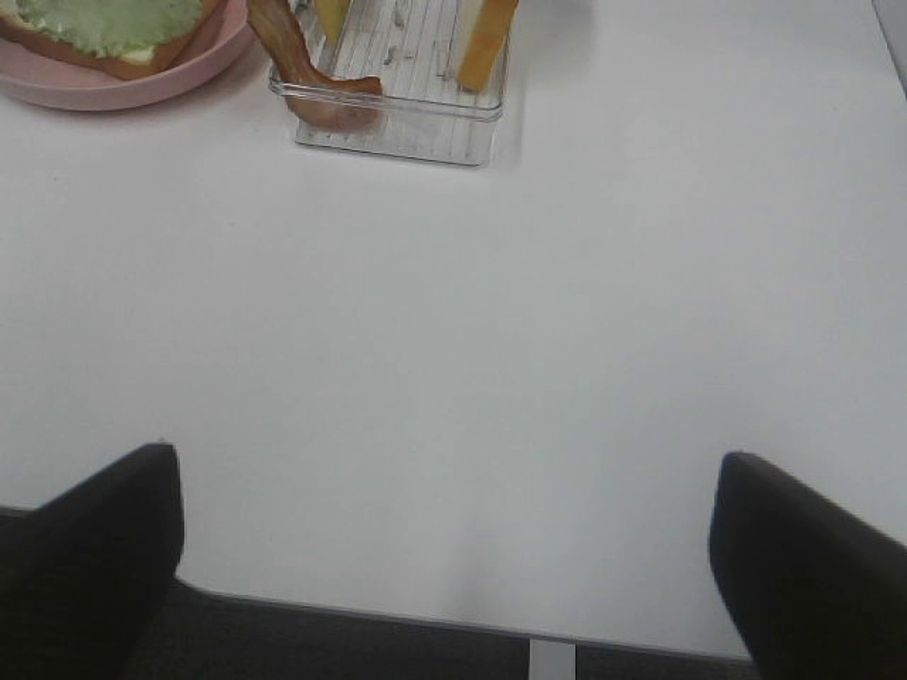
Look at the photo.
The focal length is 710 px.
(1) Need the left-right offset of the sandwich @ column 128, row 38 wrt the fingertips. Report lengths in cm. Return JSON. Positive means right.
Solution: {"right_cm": -18.8}
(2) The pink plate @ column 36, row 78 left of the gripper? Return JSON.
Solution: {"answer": true}
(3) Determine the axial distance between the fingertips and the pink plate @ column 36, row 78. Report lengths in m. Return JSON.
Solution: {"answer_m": 0.363}
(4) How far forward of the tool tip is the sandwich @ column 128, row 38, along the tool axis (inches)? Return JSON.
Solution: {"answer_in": 14.3}
